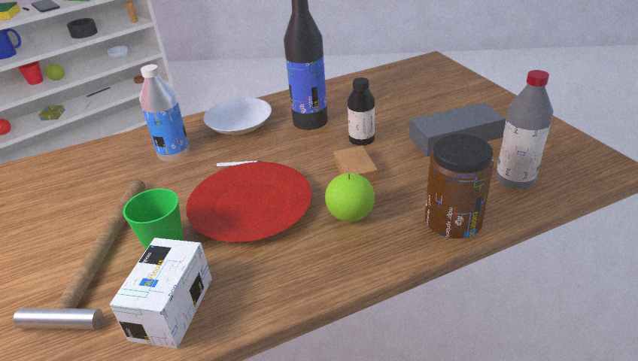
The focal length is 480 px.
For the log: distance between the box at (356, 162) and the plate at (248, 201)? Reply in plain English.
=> About 205 mm, straight-line.
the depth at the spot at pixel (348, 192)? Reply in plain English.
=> Approximately 735 mm.
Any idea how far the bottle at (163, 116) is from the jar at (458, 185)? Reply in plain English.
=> About 551 mm, straight-line.
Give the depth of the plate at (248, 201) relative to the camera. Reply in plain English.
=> The depth is 833 mm.
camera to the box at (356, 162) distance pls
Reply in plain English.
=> It's about 870 mm away.
